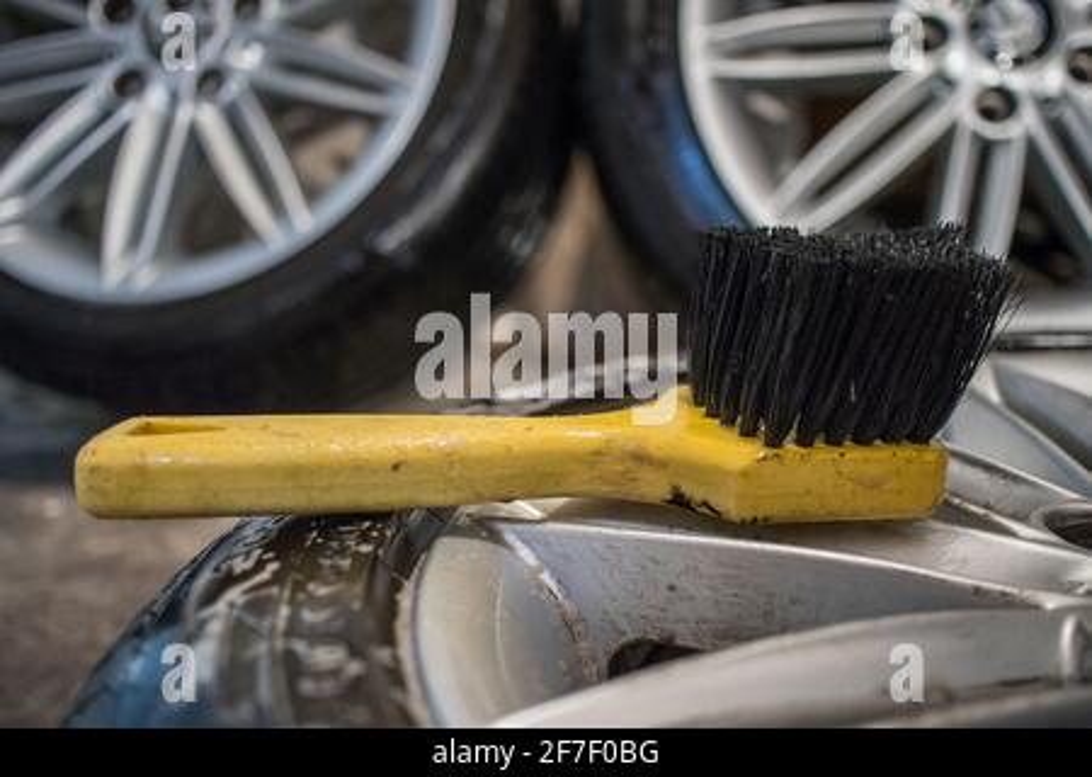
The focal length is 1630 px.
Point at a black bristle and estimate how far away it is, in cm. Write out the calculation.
Position in the image: (840, 331)
Endpoints: (690, 348), (1005, 309)
Size in the image = √((1005 - 690)² + (348 - 309)²) = 317 px
Physical size ≈ 8.5 cm
Distance from the camera = focal length · physical size / size in the image = 1630 · 8.5 / 317 = 43.7 cm
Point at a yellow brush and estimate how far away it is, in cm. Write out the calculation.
Position in the image: (724, 443)
Endpoints: (91, 508), (986, 341)
Size in the image = √((986 - 91)² + (508 - 341)²) = 910 px
Physical size ≈ 24.1 cm
Distance from the camera = focal length · physical size / size in the image = 1630 · 24.1 / 910 = 43.2 cm
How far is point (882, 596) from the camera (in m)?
0.42
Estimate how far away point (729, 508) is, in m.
0.42
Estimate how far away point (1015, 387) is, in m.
0.54
